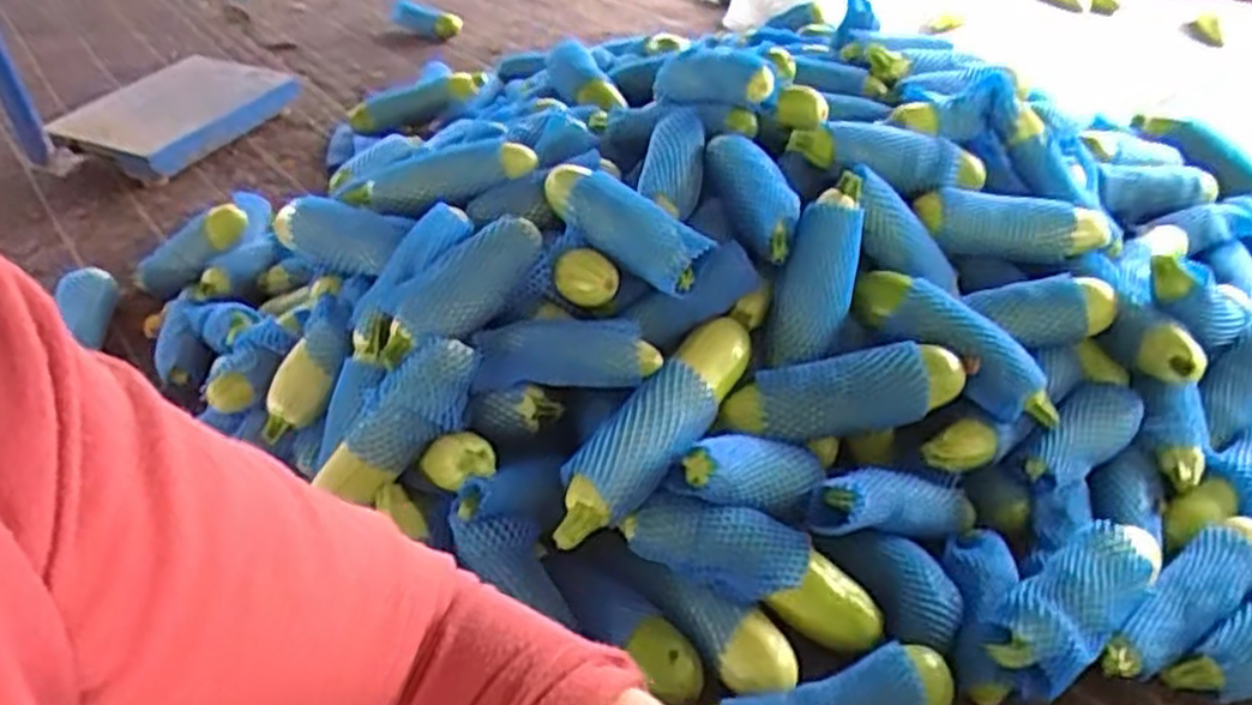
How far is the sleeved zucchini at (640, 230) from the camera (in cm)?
95.9
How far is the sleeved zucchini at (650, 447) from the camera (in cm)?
87.7
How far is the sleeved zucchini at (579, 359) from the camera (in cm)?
91.6
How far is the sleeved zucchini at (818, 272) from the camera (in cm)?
95.4
